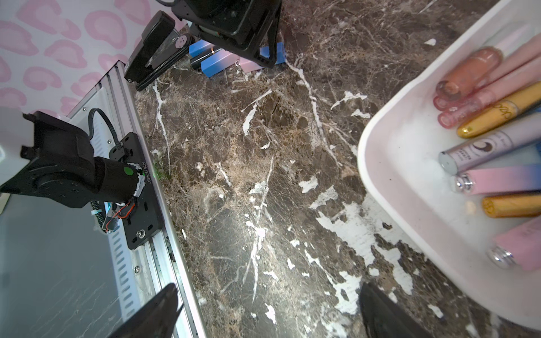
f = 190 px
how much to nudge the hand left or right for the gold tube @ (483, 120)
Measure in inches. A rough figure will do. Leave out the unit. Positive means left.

-8

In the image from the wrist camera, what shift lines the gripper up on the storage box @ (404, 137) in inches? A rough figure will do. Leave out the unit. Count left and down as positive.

-6, -1

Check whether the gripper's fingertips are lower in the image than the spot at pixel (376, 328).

no

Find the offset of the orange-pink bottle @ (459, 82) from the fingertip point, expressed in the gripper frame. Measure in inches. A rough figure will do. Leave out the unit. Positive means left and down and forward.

-7, -3, +5

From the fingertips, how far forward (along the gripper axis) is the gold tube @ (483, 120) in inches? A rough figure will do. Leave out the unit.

5

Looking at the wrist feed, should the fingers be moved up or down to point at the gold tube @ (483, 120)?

up

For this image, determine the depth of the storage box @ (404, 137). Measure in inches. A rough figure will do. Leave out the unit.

8

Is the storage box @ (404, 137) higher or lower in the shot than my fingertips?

higher

